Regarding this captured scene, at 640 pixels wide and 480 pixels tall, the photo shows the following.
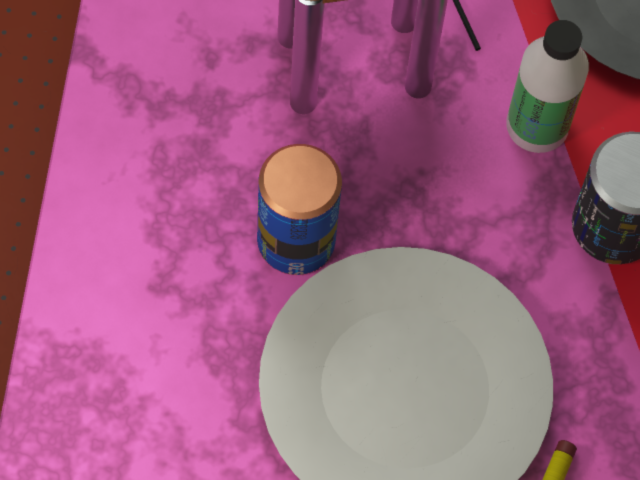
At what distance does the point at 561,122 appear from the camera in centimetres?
176.4

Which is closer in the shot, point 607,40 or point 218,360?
point 218,360

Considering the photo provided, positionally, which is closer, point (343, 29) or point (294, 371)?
point (294, 371)

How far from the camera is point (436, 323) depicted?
1.740 m

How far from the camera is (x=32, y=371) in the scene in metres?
1.714

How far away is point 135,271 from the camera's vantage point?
1.753 m

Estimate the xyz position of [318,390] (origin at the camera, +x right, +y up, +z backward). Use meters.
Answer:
(-0.001, -0.123, -1.712)

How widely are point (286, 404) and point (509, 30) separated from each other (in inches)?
16.00

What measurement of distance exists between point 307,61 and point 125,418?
12.91 inches

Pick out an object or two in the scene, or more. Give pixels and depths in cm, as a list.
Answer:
- can [298,208]: 164.8 cm
- bottle [548,88]: 170.8 cm

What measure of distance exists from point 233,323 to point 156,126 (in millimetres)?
194

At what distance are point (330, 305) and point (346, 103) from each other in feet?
0.638

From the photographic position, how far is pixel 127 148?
1.798 m

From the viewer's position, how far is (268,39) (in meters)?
1.846

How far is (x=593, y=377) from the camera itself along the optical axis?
5.678 ft

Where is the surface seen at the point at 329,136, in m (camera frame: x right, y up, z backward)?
(0.008, 0.089, -1.810)

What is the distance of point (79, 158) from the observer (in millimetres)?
1793
